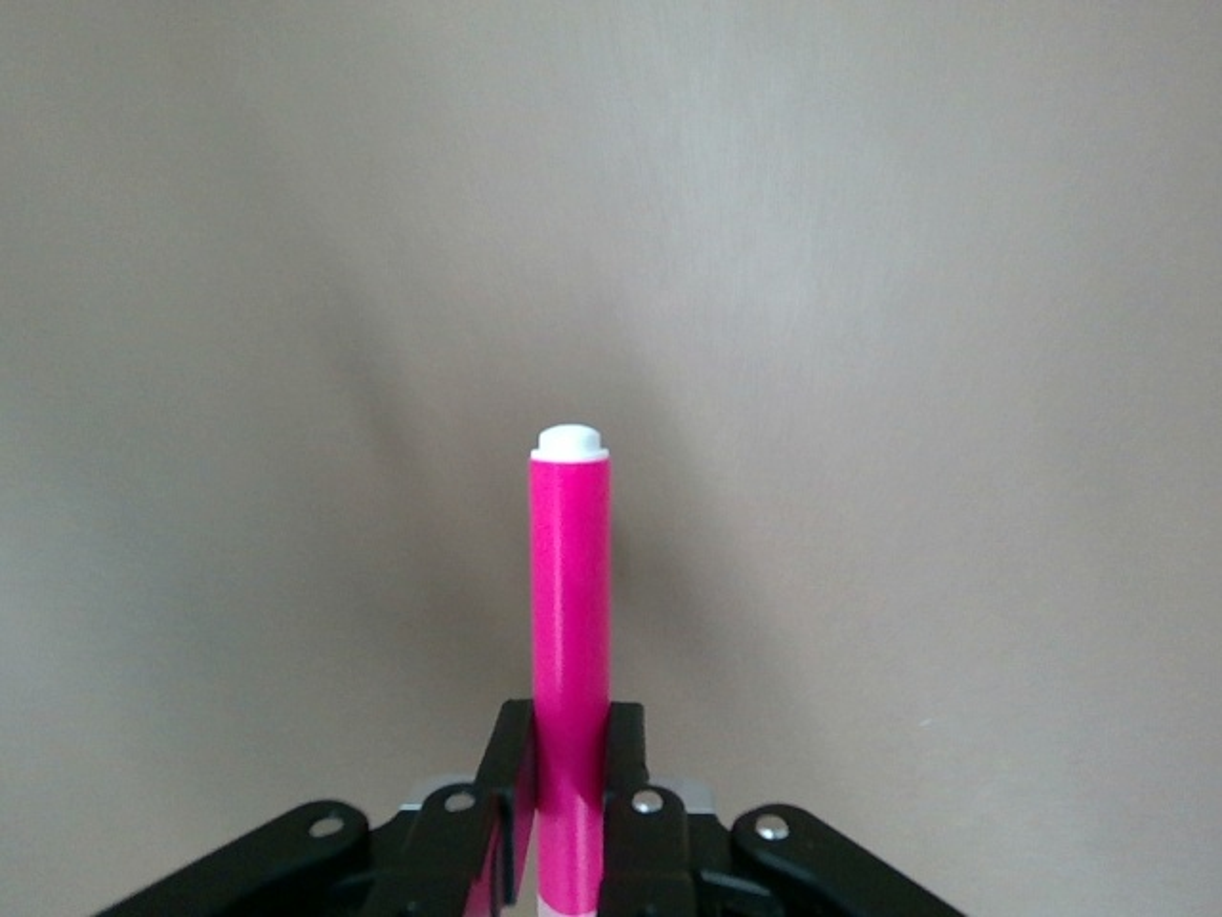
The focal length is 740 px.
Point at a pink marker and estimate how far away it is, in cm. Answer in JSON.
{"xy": [569, 463], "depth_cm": 13.8}
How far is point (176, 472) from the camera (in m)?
0.295
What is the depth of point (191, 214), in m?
0.276
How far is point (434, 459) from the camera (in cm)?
28.7
